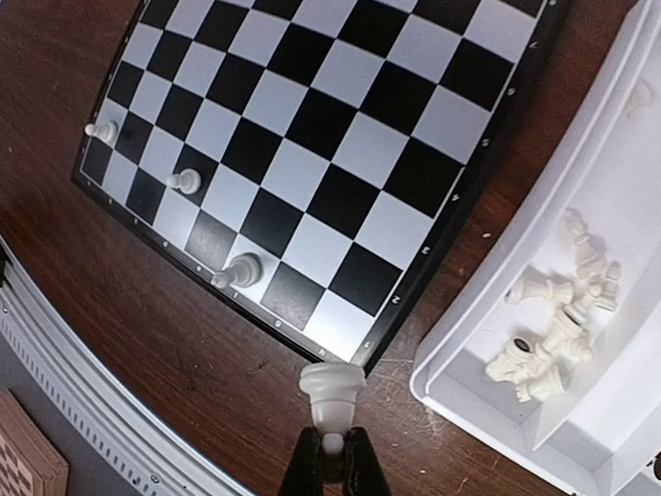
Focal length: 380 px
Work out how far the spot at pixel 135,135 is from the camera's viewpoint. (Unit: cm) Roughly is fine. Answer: 24cm
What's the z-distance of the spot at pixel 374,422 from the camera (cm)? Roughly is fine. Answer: 24cm
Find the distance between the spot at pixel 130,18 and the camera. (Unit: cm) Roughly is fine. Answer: 23cm
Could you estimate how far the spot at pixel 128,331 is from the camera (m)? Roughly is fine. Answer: 0.29m
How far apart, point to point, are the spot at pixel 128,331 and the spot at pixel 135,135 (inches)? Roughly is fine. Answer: 6in
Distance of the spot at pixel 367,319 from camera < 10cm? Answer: no
